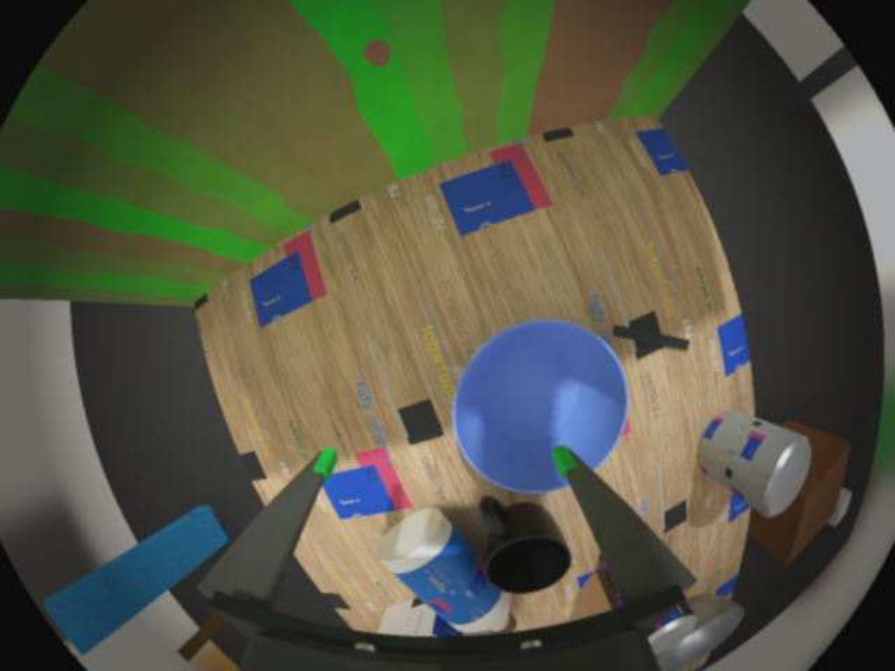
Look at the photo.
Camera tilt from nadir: 6 degrees
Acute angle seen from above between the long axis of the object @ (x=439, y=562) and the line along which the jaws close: 56 degrees
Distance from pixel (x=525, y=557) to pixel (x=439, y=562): 9.9cm
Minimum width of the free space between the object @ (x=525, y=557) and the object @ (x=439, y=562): 0.5cm
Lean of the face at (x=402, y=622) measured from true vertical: 0 degrees
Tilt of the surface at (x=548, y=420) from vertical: 90 degrees
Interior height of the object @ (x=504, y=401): 5.4cm
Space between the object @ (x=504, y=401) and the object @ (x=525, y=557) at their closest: 3.1cm
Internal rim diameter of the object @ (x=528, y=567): 6.7cm
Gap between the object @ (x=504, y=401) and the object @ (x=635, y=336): 3.9cm
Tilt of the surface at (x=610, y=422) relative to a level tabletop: 83 degrees
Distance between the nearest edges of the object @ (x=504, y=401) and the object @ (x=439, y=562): 6.6cm
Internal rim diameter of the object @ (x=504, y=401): 11.5cm
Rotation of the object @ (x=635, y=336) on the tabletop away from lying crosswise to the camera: 9 degrees
